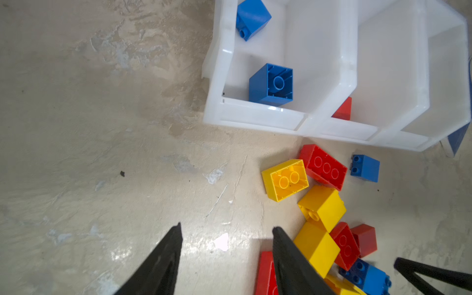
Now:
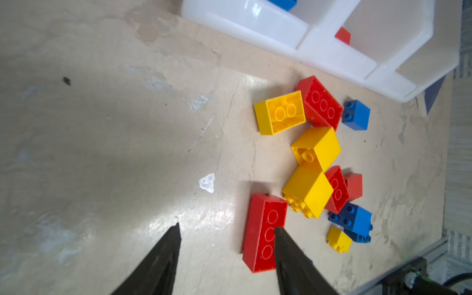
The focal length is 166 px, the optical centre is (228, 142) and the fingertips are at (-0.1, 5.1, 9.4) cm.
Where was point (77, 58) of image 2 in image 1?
[129, 156]
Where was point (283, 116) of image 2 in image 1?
[286, 183]
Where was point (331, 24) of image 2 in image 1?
[326, 110]
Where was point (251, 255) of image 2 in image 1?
out of view
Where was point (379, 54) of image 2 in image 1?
[380, 119]
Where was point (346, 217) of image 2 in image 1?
[356, 274]
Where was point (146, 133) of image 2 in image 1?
[174, 205]
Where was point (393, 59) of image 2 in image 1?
[394, 124]
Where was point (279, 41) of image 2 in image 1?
[279, 128]
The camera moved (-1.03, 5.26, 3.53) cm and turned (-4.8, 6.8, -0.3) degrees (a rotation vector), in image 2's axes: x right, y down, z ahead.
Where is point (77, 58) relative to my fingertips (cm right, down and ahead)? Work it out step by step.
Match in image 1: (129, 156)
Lens distortion: small
Corrected for the turn = (129, 156) rotated by (4.8, -6.8, 0.3) degrees = (101, 142)
Parallax in y = 142 − 58 = 84 px
Pixels from centre = 142 − 142 = 0 px
Depth = (focal length × move down − pixels from centre × move ahead) / parallax = (166 × 5.26 − 0 × 3.53) / 84 = (873.16 − 0) / 84 = 873.16 / 84 = 10.4 cm
Right of the camera ≈ -9.5 cm
Down from the camera ≈ -5.0 cm
From the fingertips = (right, down, depth) − fingertips = (-9.5, -5.0, 10.4) − (-0.1, 5.1, 9.4) = (-9.4, -10.1, 1.0) cm
Would the fingertips close on that exact spot? no
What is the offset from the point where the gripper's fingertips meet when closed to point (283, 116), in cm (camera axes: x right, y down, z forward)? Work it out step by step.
Match in image 1: (286, 183)
Lens distortion: small, but non-square pixels can throw off triangulation
Depth ≈ 16.6 cm
Right of the camera = (x − centre x) × depth / focal length = (283 − 228) × 16.6 / 166 = 5.5 cm
Down from the camera = (y − centre y) × depth / focal length = (116 − 142) × 16.6 / 166 = -2.6 cm
From the fingertips = (right, down, depth) − fingertips = (5.5, -2.6, 16.6) − (-0.1, 5.1, 9.4) = (5.6, -7.7, 7.2) cm
Would the fingertips close on that exact spot? no
